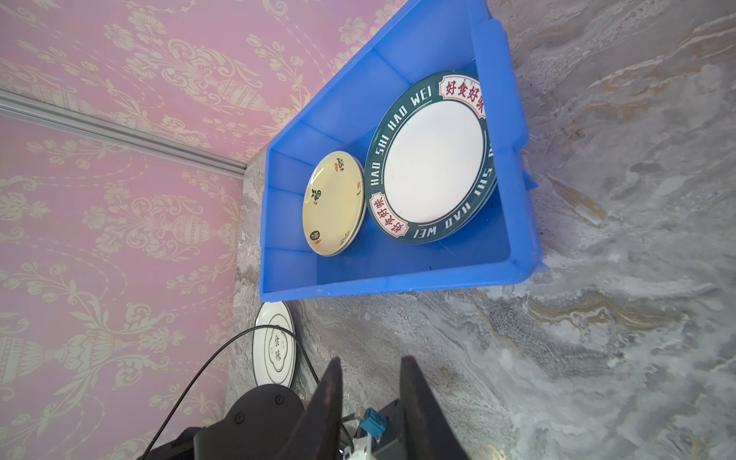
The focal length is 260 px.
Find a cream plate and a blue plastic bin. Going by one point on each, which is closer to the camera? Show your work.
Cream plate: pixel (333, 208), depth ≈ 41.5 cm
Blue plastic bin: pixel (438, 35), depth ≈ 25.7 cm
Compare the depths: 25.7 < 41.5
Answer: blue plastic bin
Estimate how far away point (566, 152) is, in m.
0.22
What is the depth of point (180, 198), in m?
0.75
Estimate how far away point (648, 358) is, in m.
0.17
